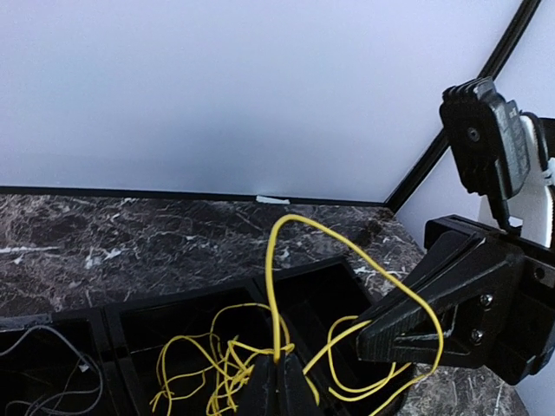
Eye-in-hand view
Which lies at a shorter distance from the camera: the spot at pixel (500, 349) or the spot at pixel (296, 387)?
the spot at pixel (296, 387)
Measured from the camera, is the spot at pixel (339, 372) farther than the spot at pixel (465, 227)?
yes
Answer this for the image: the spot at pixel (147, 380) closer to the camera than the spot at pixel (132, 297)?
yes
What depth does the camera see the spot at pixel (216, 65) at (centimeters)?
31.3 cm
